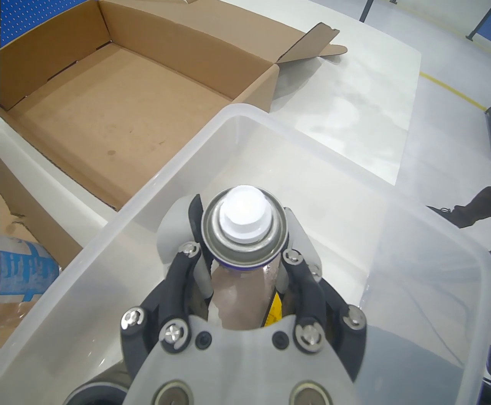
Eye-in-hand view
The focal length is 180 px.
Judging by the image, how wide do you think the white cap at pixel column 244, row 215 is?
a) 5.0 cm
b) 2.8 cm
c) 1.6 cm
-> b
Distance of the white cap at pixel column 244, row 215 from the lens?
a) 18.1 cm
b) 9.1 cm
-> b
